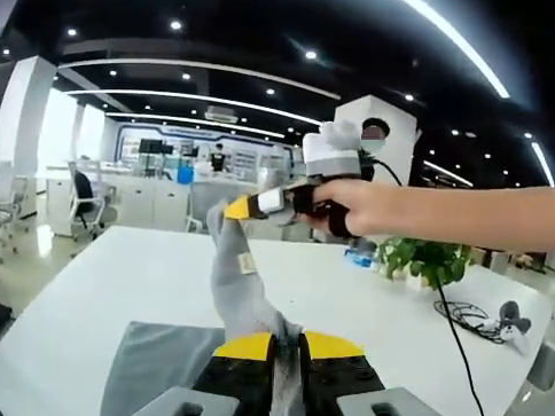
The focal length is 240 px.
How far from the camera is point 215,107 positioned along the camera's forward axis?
562.0 centimetres

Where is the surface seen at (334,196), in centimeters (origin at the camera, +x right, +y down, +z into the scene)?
(6.3, -1.3, 26.5)

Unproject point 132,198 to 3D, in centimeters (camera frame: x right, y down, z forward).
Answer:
(-165.9, -12.8, 242.3)

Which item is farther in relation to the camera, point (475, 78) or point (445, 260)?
point (475, 78)

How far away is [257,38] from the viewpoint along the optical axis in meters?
2.690

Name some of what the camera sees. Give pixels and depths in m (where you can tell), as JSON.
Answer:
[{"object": "black cable", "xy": [469, 313]}, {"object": "potted green plant", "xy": [427, 259], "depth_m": 0.722}, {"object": "small bottle", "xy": [359, 257], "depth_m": 1.064}, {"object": "twisted strip", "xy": [240, 289]}, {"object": "grey towel", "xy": [157, 370], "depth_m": 0.297}, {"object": "white table", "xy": [134, 276], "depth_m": 0.587}]

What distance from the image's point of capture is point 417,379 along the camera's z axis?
0.333m

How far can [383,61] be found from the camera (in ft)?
8.501

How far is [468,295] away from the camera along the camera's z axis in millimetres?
788

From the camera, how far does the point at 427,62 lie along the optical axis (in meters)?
2.245

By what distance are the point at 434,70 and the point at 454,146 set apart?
2.301 metres

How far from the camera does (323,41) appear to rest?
2556 millimetres

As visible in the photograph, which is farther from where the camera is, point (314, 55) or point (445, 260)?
point (314, 55)

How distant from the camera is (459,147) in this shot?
387.6 centimetres

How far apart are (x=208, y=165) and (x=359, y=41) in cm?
270.3

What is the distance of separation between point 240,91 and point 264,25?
2338 millimetres

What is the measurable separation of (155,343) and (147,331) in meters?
0.039
